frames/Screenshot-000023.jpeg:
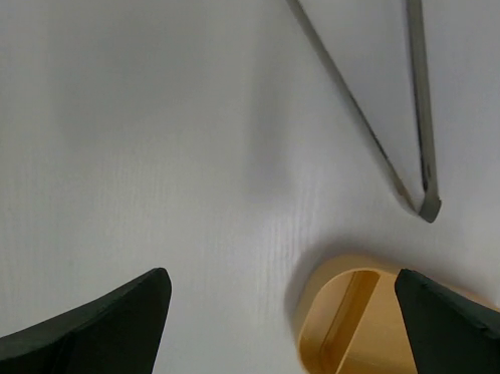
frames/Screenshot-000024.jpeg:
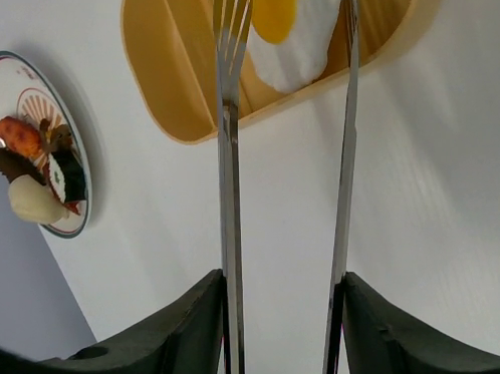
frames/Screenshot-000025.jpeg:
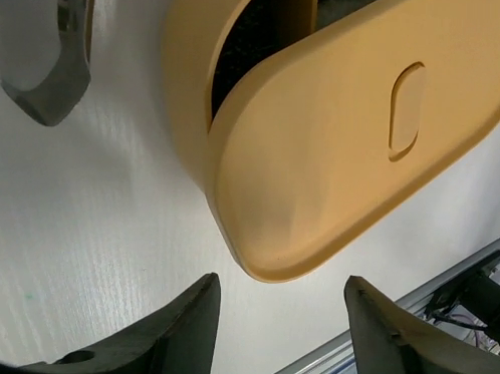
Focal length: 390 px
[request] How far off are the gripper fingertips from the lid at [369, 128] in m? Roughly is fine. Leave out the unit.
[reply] 0.07
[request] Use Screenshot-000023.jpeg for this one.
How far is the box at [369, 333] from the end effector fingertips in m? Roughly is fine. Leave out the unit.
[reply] 0.21
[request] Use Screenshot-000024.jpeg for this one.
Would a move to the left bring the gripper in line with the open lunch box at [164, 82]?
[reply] Yes.
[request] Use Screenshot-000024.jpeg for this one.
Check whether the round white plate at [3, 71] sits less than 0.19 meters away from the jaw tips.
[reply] No.
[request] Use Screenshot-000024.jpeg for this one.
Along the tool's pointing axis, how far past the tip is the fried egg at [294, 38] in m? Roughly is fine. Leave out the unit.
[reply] 0.14
